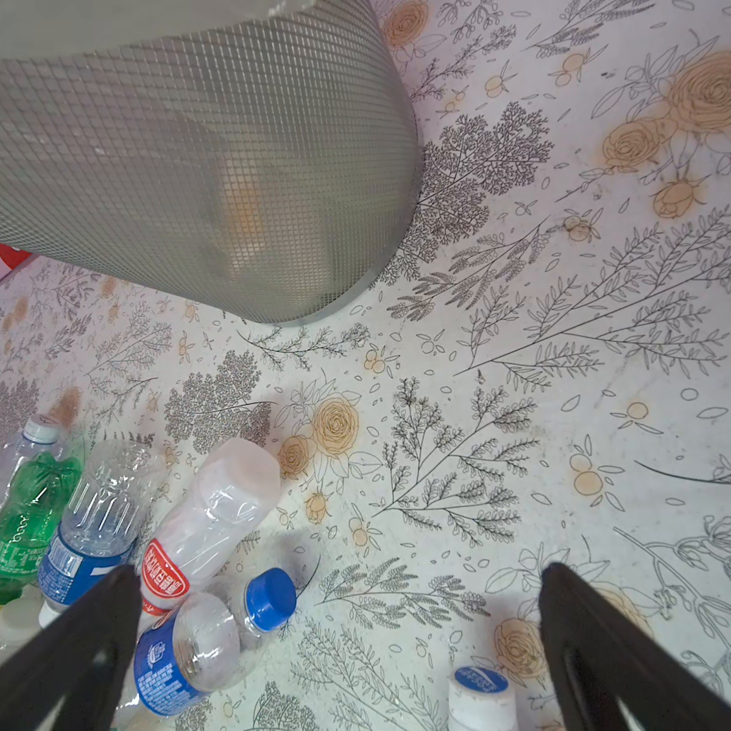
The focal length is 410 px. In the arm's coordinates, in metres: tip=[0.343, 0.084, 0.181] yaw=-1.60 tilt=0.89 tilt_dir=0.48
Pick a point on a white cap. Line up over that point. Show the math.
White cap: at (482, 706)
Where the gripper would land: (487, 523)
Gap right in the image ~ -0.001 m
Gap up in the image ~ -0.069 m
Image right, in the arm's axes = (cos(yaw), sin(yaw)) = (cos(-1.60), sin(-1.60)) = (-0.029, -1.000)
Image up, in the arm's axes = (-sin(yaw), cos(yaw)) = (1.000, -0.029)
Move = gap right * image right + gap up * image up = -0.001 * (-0.029, -1.000) + (-0.069) * (1.000, -0.029) = (-0.069, 0.003) m
Goal = tip + move = (0.343, 0.084) + (-0.069, 0.003) = (0.274, 0.087) m
Distance to move = sqrt((-0.069)**2 + 0.003**2) = 0.069 m
Lined up before the move (within 0.02 m)? 0.069 >= 0.02, so no
